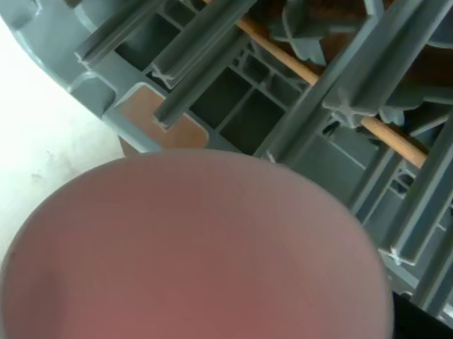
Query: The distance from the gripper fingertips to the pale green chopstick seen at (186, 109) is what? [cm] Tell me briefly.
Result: I can't spot any pale green chopstick.
Query: Point to a wooden chopstick, then give the depth in cm.
Result: (383, 133), 18.5 centimetres
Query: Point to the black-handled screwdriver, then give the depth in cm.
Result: I can't see the black-handled screwdriver here.
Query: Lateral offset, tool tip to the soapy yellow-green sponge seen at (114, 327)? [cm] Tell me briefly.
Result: This photo doesn't show any soapy yellow-green sponge.
